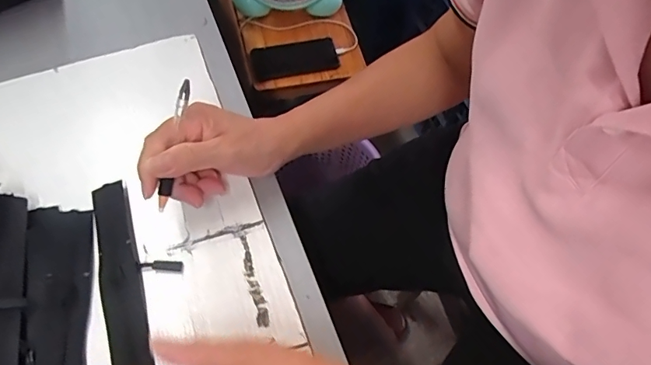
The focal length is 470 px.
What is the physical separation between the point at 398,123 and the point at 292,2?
57.7 cm

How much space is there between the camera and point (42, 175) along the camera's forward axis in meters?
0.590

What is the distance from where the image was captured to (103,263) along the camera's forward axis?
391 mm

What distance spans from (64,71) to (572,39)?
47.5 centimetres

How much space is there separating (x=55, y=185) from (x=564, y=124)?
596 millimetres

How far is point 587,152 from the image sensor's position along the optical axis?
0.853 feet

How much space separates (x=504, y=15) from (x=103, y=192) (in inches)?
14.07

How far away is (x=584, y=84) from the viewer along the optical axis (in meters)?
0.254

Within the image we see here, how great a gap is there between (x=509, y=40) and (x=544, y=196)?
0.105m

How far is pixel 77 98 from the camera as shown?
0.531 metres

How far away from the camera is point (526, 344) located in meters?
0.411

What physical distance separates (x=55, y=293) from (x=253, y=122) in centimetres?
21.0

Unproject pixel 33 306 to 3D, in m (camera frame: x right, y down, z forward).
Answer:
(-0.228, 0.097, 0.364)

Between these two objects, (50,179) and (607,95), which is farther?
(50,179)

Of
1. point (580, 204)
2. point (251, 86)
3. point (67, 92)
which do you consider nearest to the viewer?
point (580, 204)

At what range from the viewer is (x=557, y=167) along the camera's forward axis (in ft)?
0.942

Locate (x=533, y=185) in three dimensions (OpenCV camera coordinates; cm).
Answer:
(14.1, 0.2, 31.5)

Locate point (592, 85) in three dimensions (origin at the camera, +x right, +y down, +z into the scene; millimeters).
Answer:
(142, -52, 249)

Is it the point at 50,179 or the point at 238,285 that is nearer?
the point at 238,285

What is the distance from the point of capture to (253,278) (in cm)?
39.5

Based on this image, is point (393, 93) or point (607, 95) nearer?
point (607, 95)

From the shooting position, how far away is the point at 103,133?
59.2 centimetres

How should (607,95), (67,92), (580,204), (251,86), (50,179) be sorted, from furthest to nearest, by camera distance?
(251,86) → (50,179) → (67,92) → (580,204) → (607,95)
